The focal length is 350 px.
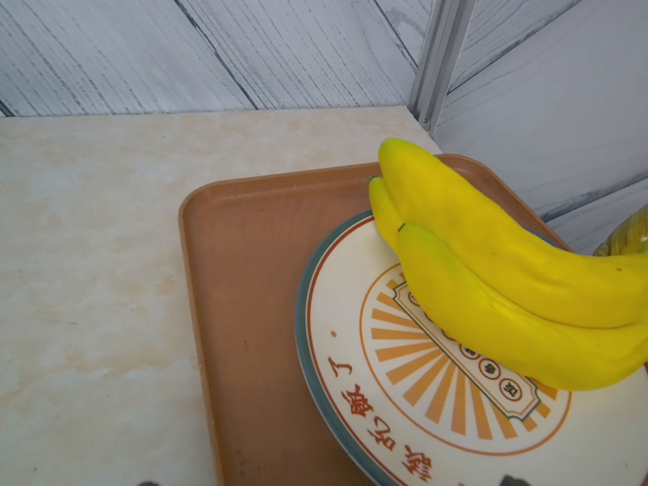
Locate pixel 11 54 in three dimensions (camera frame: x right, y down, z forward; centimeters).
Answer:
(-26.1, -14.5, 31.6)

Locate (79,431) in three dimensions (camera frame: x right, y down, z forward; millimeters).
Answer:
(-110, 79, 152)

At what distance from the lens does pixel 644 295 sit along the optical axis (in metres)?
0.152

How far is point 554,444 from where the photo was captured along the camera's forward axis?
15.3cm

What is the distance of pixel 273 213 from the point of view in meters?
0.261

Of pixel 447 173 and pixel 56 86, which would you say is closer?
pixel 447 173

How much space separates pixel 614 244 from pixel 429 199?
0.431ft

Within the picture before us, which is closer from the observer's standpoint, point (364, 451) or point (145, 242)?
point (364, 451)

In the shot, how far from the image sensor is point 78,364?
0.173 metres

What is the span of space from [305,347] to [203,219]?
0.428 ft

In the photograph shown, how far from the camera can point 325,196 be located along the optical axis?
0.921ft

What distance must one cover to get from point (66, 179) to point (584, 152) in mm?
413

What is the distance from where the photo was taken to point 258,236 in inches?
9.55

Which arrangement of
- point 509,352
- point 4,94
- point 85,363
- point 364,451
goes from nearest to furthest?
point 364,451 → point 509,352 → point 85,363 → point 4,94

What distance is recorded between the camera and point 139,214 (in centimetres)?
25.1

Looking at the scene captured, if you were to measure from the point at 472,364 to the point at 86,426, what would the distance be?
7.50 inches

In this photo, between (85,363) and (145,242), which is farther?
(145,242)

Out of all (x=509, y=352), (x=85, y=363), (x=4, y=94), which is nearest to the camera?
(x=509, y=352)

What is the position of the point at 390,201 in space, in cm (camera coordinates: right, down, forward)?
(3.8, -2.1, 19.8)

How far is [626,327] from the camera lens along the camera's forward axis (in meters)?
0.155

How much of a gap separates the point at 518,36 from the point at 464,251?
0.276 meters

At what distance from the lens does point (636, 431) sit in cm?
15.6

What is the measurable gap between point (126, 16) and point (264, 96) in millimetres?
132
